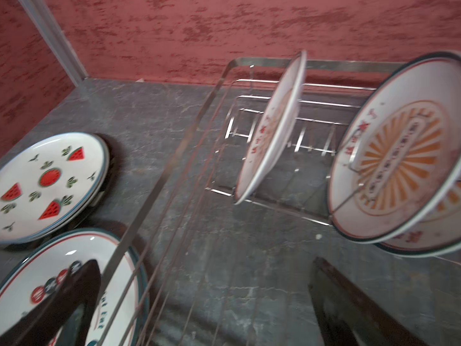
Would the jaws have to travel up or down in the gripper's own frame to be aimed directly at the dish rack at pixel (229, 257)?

Go down.

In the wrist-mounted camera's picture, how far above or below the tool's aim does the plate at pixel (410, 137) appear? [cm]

Around 0.9 cm up, I think.

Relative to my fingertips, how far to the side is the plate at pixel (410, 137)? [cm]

Approximately 19.3 cm right.

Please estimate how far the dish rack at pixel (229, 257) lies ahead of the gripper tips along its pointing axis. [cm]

Estimated 12.7 cm.

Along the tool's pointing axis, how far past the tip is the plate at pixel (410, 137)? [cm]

Something like 11.7 cm.

